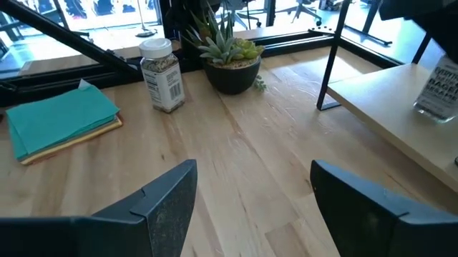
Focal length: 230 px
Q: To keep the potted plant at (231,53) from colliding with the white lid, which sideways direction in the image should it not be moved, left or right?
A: left
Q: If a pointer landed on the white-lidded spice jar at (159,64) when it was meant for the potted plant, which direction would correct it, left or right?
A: right
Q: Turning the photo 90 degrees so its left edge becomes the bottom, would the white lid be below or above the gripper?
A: below
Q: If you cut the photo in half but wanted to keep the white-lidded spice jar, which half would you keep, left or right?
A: left
